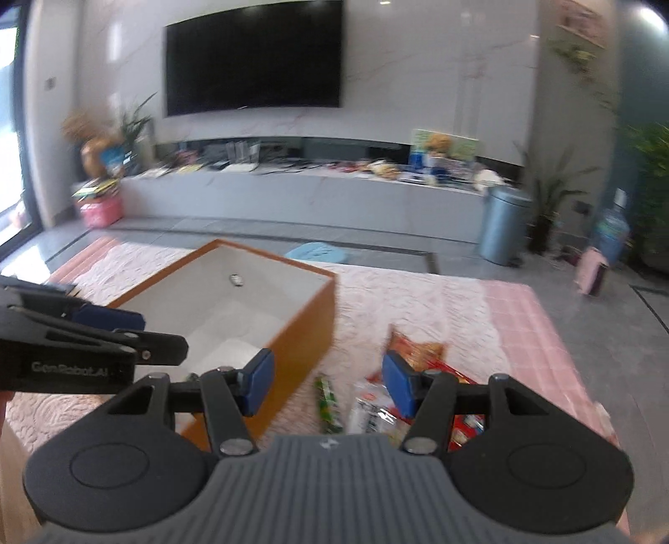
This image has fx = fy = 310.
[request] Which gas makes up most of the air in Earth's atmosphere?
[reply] Nitrogen
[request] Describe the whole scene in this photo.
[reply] A robot gripper with blue-padded fingers is over a table covered with a pink and white cloth, where an open box and some snack packets sit. Behind it is a living room with a grey tiled floor, a wall-mounted television and a long white ledge cluttered with small items. Potted plants and a grey bin stand near the ledge.
[request] Which of the surface at 541,212 or the point at 370,412 is the shorter distance from the camera?
[reply] point at 370,412
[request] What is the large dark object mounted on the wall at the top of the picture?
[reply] It is a flat-screen television.
[request] Ranking the surface at 412,188 and the surface at 103,255 by distance from the camera, which comes out farther?
[reply] surface at 412,188
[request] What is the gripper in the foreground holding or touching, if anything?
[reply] Nothing, as far as can be seen
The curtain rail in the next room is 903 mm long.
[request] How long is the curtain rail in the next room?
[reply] 903 mm
